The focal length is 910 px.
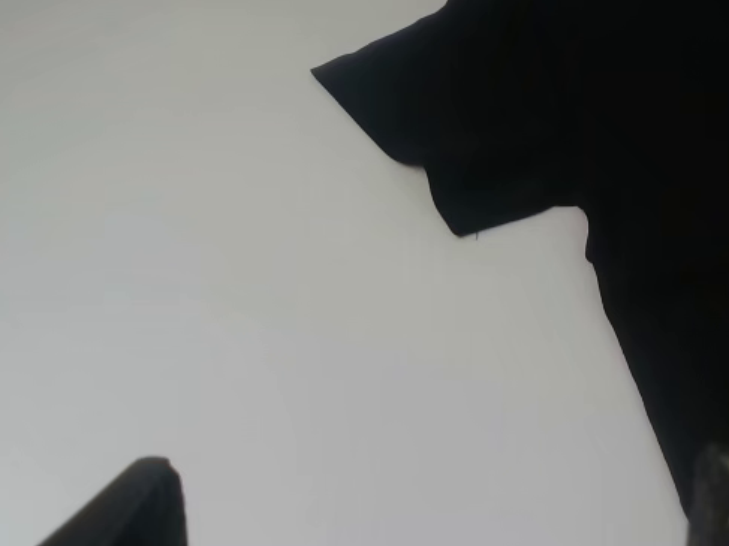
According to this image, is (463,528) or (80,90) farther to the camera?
(80,90)

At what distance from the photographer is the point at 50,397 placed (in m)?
0.40

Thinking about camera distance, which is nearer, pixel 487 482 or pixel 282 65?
pixel 487 482

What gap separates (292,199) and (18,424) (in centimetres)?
16.7

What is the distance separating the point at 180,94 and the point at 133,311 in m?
0.15

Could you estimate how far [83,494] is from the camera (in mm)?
373

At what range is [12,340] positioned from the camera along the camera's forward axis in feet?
1.39

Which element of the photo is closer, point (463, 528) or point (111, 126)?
point (463, 528)

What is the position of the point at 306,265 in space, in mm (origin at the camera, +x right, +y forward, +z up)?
(-28, 442, 4)

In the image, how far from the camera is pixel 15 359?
16.33 inches

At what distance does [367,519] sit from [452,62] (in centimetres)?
27.9

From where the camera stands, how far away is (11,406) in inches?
15.75

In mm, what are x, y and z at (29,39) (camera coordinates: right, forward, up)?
(-201, 559, 141)

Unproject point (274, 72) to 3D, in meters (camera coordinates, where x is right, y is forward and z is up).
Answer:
(-0.052, 0.532, 0.117)

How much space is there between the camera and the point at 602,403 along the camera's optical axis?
38.6cm

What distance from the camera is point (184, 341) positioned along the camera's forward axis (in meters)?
0.42

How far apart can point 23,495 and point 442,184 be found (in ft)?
0.79

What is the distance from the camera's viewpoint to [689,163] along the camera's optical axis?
1.546ft

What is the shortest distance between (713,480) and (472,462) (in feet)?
0.87

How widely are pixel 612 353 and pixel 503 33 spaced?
225 millimetres

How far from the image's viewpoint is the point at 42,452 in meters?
0.39
